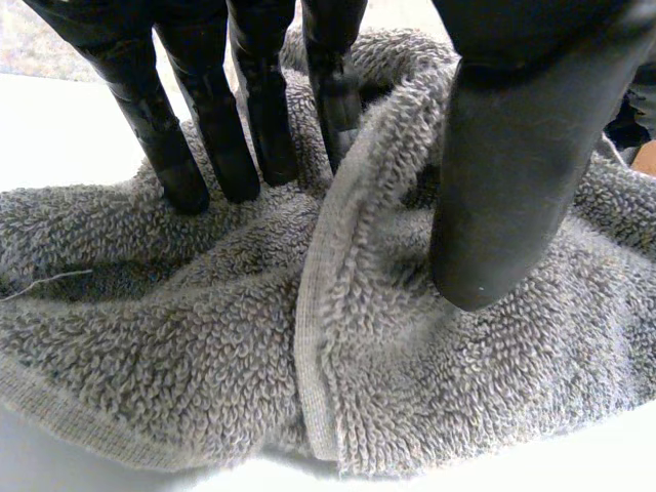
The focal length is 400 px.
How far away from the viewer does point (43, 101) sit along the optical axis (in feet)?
1.526

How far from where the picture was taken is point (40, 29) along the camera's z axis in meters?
0.522
